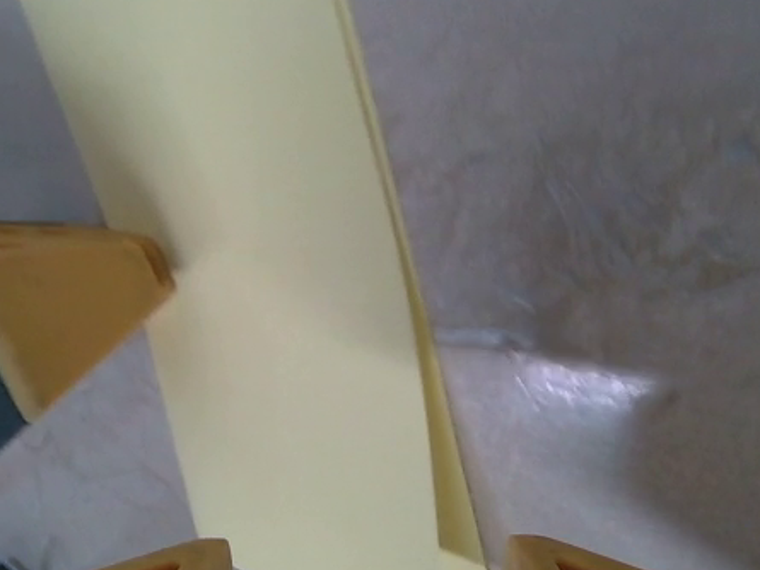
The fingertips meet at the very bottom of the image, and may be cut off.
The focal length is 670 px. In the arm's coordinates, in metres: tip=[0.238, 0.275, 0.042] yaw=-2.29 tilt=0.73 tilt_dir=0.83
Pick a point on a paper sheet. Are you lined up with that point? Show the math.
Paper sheet: pixel (192, 43)
Spot straight below the gripper: (495, 462)
Offset right in the image ~ -0.072 m
Offset up in the image ~ 0.064 m
Image right, in the arm's axes = (cos(yaw), sin(yaw)) = (cos(-2.29), sin(-2.29)) = (-0.659, -0.752)
Image up, in the arm's axes = (-sin(yaw), cos(yaw)) = (0.752, -0.659)
Move = offset right * image right + offset up * image up = -0.072 * (-0.659, -0.752) + 0.064 * (0.752, -0.659) = (0.096, 0.012) m
Target = tip + move = (0.238, 0.275) + (0.096, 0.012) = (0.334, 0.287) m
Length of the move = sqrt(0.096**2 + 0.012**2) = 0.097 m
Lined up (within 0.02 m)? 0.097 >= 0.02, so no
